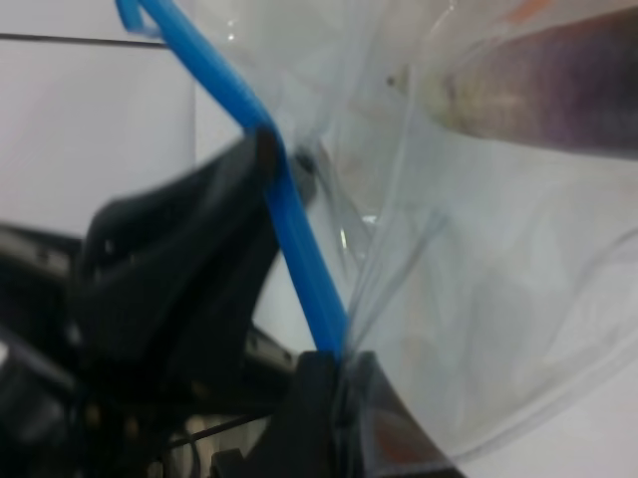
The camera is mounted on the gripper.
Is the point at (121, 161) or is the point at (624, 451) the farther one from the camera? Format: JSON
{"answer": "point at (121, 161)"}

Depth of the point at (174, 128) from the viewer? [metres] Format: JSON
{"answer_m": 0.833}

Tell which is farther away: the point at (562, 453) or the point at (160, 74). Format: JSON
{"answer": "point at (160, 74)"}

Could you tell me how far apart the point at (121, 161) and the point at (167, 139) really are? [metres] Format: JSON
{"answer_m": 0.069}

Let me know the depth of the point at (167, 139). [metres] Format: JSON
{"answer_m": 0.835}

